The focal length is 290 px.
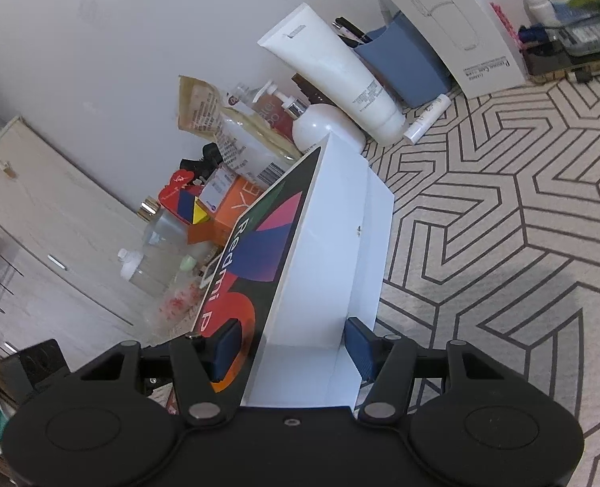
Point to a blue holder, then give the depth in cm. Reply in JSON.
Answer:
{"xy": [404, 57], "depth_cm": 26.4}

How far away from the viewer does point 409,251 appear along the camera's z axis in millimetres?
201

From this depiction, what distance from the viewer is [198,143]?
0.635 metres

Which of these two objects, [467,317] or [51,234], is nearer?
[467,317]

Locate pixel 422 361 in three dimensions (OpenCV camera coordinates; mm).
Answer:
(39, 37, 83)

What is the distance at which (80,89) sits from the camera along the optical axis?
57.0 centimetres

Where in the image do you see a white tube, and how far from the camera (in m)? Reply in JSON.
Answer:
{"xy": [336, 69], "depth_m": 0.266}

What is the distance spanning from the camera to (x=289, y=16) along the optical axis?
0.800 feet

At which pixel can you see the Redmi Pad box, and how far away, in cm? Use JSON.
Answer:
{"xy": [324, 240], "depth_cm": 16.1}

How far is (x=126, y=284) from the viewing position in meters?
0.986

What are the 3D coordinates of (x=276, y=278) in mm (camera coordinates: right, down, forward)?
(-12, 17, 147)

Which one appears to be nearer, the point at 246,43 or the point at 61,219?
the point at 246,43

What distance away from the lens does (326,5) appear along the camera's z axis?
0.298 meters

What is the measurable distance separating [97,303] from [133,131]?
0.647 meters

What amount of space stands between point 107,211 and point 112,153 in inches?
12.09

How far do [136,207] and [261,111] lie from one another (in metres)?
0.907

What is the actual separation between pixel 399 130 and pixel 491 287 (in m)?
0.223

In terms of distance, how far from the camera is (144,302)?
3.328ft

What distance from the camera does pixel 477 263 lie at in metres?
0.151

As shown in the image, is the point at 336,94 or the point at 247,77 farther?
the point at 247,77
